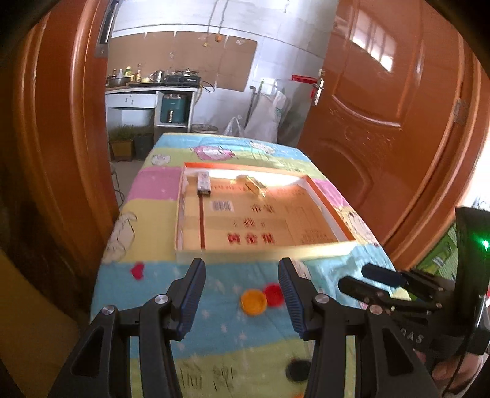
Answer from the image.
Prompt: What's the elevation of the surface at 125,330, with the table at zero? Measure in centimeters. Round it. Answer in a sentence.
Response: Its height is 12 cm.

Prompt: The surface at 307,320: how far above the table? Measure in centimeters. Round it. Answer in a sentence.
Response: Its height is 14 cm.

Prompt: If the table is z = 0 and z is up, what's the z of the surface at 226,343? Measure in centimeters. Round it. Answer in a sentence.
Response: It's 0 cm up.

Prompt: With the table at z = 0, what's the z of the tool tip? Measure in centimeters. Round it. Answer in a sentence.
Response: I'd estimate 10 cm.

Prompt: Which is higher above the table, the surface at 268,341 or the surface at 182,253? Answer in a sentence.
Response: It's the surface at 182,253.

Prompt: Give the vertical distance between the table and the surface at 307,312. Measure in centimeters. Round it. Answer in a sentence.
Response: Its height is 14 cm.

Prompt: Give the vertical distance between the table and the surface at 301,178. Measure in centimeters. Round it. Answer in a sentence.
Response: It's 2 cm up.

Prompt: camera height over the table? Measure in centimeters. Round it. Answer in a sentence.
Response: The camera is at 21 cm.

